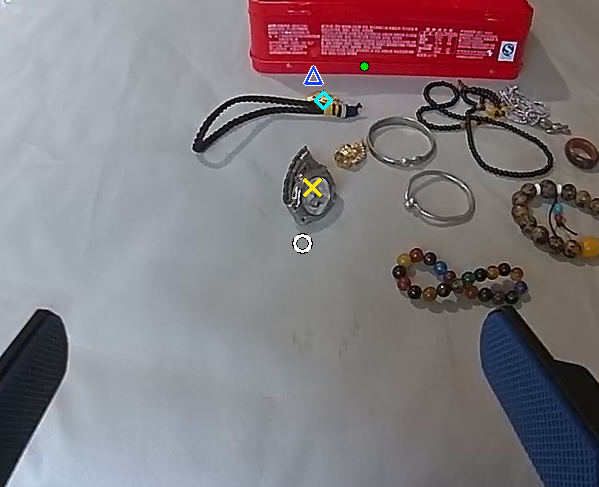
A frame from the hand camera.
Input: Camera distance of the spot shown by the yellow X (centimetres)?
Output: Approx. 32.2 cm
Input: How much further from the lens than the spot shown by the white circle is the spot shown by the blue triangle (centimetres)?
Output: Approx. 11.5 cm
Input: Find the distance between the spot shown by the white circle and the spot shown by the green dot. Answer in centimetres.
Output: Approx. 19.1 cm
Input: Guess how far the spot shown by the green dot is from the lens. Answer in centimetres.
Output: Approx. 41.4 cm
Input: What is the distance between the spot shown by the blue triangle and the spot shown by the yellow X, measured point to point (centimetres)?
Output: Approx. 14.6 cm
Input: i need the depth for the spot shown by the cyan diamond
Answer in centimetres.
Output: Approx. 39.0 cm
